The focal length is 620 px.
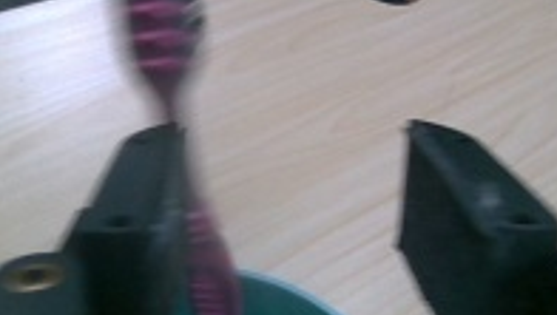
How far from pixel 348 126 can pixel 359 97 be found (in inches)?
1.02

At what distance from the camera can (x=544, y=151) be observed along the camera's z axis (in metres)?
0.350

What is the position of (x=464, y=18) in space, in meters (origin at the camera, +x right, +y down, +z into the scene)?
(0.128, -0.097, 0.432)

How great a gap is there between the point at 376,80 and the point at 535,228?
30.0 centimetres

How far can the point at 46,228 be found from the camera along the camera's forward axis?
263mm

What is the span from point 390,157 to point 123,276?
0.878ft

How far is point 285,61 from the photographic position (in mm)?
368

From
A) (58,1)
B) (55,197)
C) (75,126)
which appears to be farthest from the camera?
(58,1)

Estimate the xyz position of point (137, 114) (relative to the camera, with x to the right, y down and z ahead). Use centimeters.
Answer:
(-7.4, -2.2, 31.7)

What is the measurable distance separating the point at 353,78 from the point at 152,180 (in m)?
0.296

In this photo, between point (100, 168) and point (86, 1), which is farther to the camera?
point (86, 1)

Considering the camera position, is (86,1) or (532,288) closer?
(532,288)

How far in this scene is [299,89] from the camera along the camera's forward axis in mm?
352

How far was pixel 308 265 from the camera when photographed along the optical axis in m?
0.274

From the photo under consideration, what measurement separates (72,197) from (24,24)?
136mm

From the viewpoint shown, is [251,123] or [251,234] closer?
[251,234]

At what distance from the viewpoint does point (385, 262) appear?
28.2 cm

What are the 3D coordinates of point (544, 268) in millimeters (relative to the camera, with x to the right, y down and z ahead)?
(31, 13, 76)

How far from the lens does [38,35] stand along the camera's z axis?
1.140 feet

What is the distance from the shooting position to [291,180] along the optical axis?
30.5 centimetres

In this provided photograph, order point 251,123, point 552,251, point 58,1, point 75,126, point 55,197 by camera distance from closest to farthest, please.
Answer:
1. point 552,251
2. point 55,197
3. point 75,126
4. point 251,123
5. point 58,1

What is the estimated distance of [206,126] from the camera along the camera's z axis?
0.320 m

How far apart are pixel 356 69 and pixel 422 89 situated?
40 millimetres
